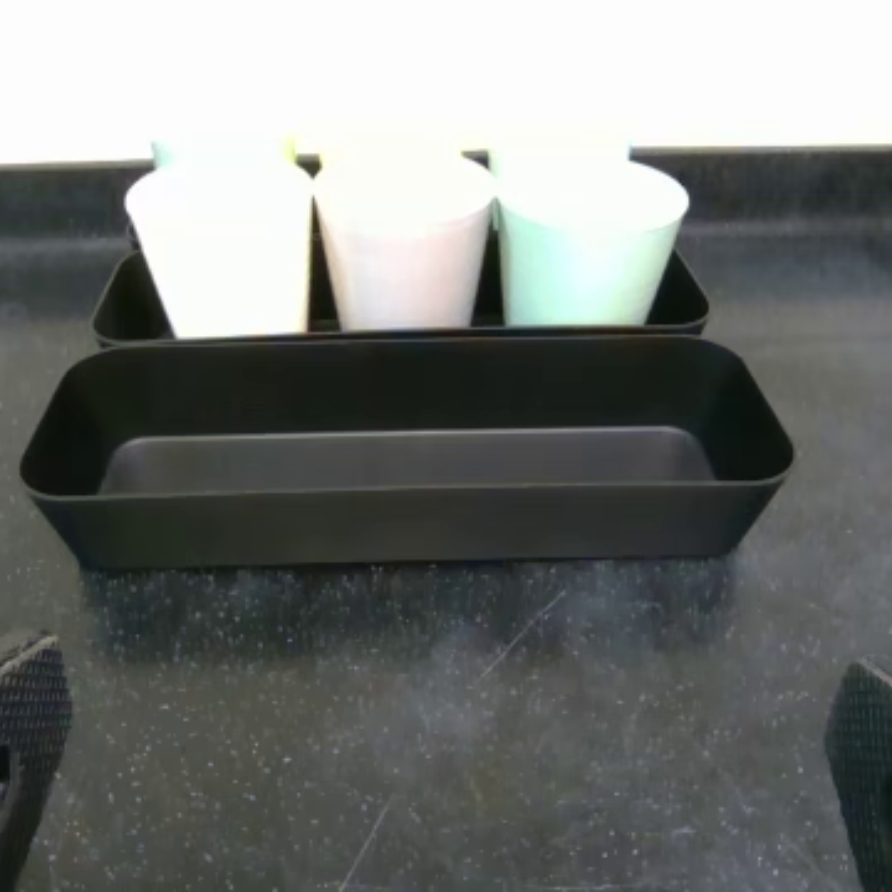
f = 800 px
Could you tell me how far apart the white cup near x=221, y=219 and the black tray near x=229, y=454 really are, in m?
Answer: 0.107 m
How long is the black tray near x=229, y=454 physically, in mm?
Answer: 269 mm
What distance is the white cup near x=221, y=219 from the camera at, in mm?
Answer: 360 mm
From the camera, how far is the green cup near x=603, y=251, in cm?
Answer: 32.5 cm
